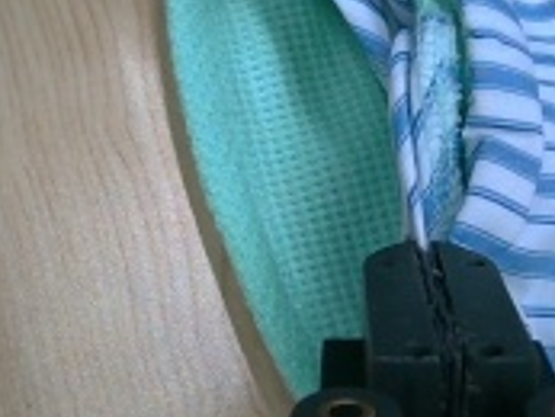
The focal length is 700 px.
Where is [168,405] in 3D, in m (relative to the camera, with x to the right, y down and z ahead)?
(-0.018, 0.034, 0.120)

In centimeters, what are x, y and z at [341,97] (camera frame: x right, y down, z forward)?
(1.3, -2.1, 13.5)

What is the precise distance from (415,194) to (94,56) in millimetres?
72

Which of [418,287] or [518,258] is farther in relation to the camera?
[518,258]

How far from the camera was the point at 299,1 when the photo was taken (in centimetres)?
14.5

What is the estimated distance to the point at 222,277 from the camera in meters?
0.131

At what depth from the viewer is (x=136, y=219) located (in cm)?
13.2

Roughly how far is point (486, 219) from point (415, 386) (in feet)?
0.134

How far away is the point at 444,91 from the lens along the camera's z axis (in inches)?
4.68

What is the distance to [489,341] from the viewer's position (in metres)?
0.078

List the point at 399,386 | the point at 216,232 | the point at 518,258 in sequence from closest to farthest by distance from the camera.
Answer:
the point at 399,386 < the point at 518,258 < the point at 216,232

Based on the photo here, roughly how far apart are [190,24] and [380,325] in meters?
0.085

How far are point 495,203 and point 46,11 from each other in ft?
0.311

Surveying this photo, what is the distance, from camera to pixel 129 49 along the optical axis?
5.72 inches

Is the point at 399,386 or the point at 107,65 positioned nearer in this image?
the point at 399,386

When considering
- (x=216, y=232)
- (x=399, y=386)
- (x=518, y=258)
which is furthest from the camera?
(x=216, y=232)

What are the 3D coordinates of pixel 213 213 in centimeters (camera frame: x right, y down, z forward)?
(-1.2, 0.1, 13.3)

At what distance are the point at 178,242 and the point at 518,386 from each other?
7.4cm

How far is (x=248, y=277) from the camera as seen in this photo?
128 millimetres

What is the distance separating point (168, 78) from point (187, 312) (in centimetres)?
4.8

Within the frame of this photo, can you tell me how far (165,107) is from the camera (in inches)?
5.60

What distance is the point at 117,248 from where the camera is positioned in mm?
129

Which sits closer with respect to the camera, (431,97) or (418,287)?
(418,287)
